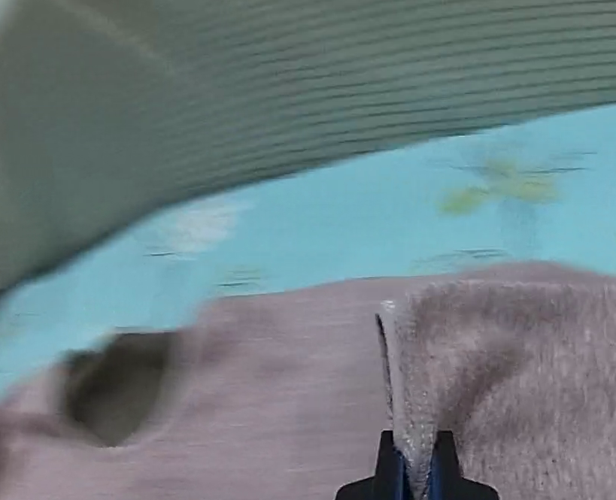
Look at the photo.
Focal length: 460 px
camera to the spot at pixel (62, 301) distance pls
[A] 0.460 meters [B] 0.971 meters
[A] 0.460 meters
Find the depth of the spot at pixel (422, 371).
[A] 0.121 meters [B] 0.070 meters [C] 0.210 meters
[A] 0.121 meters
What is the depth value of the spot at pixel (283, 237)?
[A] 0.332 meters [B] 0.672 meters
[A] 0.332 meters
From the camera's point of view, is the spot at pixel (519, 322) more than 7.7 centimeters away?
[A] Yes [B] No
[A] Yes
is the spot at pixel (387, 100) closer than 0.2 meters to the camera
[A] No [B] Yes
[A] No
